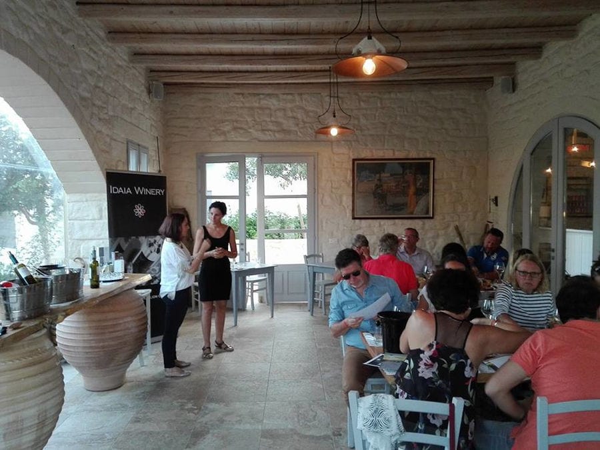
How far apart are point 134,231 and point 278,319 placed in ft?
7.91

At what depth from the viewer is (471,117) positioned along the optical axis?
7.23 meters

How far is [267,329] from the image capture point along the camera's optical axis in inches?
228

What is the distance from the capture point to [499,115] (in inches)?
268

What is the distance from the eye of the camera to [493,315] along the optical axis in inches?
117

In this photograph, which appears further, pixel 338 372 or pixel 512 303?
pixel 338 372

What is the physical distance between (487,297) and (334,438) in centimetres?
190

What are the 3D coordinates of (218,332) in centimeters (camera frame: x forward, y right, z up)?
(486, -89, -117)

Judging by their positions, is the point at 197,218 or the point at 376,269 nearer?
the point at 376,269

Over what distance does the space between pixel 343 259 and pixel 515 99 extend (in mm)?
4717

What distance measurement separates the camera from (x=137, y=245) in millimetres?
4898

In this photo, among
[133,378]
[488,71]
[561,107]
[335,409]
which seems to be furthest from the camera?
[488,71]

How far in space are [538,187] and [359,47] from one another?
382cm

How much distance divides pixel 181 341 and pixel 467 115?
555 centimetres

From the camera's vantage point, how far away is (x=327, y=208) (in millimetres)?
7254

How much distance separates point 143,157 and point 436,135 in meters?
4.52

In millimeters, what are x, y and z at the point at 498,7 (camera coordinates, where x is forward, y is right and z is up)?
(4215, 1876, 2062)

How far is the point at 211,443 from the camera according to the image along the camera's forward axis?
297cm

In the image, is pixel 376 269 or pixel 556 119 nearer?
pixel 376 269

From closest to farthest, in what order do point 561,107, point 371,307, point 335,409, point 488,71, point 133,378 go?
point 371,307 → point 335,409 → point 133,378 → point 561,107 → point 488,71

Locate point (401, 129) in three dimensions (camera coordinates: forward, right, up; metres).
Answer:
(7.20, 1.64, 1.54)

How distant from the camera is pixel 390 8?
13.8 feet

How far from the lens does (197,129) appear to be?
711 centimetres
